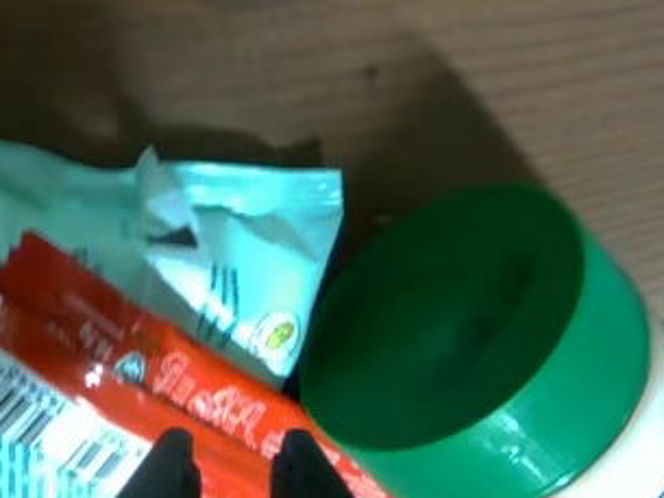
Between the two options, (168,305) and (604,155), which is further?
(604,155)

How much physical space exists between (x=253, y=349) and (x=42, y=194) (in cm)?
5.0

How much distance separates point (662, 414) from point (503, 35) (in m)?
0.095

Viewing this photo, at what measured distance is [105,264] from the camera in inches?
4.74

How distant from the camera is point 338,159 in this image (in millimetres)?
166

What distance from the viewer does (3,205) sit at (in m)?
0.115

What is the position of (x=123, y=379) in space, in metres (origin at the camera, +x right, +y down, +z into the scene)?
(-0.036, 0.022, 0.118)

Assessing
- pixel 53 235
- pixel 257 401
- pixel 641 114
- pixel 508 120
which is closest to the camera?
pixel 53 235

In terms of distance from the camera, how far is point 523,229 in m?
0.144

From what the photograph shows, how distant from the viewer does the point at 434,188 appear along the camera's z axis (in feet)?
0.594

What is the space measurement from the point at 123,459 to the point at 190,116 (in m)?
0.071

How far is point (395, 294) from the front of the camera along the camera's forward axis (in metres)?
0.153

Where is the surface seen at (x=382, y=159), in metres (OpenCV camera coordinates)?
(0.011, -0.021, 0.172)

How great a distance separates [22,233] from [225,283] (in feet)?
0.133

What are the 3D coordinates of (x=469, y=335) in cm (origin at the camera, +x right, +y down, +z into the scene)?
(2.4, 1.6, 13.3)

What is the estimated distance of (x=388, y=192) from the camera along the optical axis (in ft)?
0.574

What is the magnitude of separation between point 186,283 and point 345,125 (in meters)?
0.059

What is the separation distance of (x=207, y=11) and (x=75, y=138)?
0.126 feet

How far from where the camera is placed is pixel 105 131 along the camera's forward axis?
0.457 feet

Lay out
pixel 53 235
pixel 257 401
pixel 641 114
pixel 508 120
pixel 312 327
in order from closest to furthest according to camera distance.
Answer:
pixel 53 235 → pixel 257 401 → pixel 312 327 → pixel 508 120 → pixel 641 114

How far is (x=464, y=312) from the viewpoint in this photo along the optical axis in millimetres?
138

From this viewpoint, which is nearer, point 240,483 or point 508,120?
point 240,483

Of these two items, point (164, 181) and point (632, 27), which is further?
point (632, 27)
